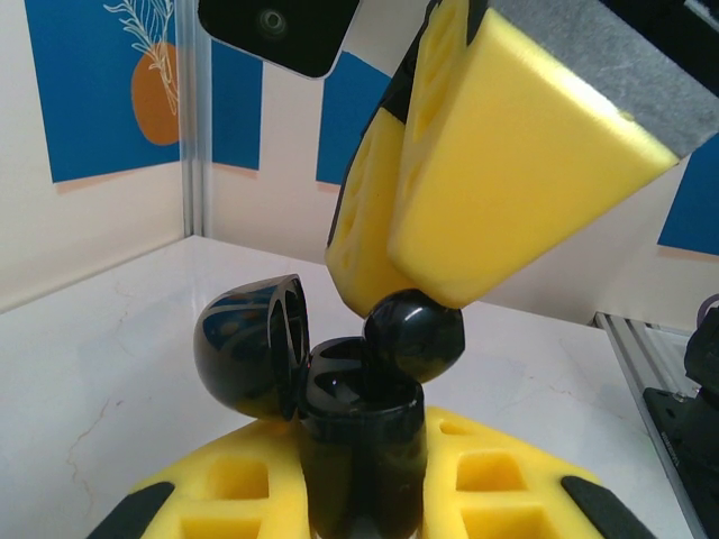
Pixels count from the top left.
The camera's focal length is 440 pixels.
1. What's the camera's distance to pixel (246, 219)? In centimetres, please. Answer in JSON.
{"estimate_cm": 83.5}
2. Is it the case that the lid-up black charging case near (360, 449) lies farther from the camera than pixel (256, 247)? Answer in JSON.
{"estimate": false}
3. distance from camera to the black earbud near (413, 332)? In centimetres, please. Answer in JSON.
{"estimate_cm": 7.3}
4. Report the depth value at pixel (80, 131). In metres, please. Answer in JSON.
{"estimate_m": 0.591}
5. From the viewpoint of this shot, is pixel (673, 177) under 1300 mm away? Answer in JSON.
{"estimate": true}
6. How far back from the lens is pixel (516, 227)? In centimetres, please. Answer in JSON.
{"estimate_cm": 6.2}
